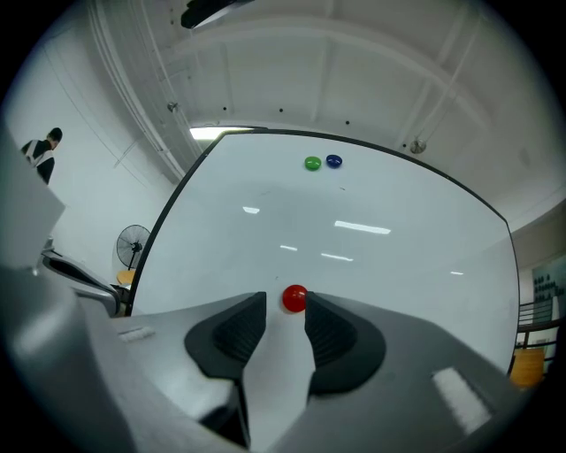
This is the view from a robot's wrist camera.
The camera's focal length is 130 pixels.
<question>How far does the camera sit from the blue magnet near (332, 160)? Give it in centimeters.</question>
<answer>Approximately 21.1 cm</answer>
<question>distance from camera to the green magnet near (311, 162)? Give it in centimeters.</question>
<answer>Approximately 21.2 cm</answer>
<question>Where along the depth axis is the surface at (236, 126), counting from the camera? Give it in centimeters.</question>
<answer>Approximately 131.5 cm</answer>
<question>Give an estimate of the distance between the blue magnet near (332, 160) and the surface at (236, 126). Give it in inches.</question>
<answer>Approximately 64.5 in</answer>
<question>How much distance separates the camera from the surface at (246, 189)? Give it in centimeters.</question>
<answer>Approximately 20.6 cm</answer>
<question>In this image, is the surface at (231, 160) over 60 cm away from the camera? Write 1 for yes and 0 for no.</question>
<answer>0</answer>
